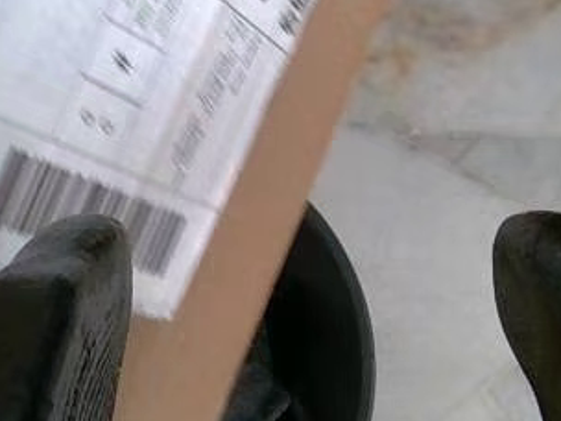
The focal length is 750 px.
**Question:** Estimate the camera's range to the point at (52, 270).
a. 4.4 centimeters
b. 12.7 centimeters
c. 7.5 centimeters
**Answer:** c

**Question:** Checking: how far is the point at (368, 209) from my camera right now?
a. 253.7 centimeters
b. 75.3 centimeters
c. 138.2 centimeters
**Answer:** b

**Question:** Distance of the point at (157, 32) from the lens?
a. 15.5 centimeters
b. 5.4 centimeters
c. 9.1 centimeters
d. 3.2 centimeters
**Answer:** a

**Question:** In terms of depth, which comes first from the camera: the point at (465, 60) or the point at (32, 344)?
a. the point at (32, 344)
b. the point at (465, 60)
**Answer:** a

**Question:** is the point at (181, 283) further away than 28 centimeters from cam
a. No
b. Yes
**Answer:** a

